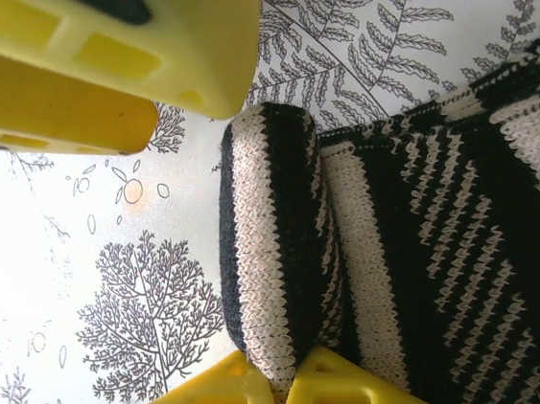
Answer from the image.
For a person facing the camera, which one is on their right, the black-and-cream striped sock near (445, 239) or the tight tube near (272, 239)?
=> The tight tube
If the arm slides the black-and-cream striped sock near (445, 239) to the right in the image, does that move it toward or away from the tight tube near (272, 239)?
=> Away from
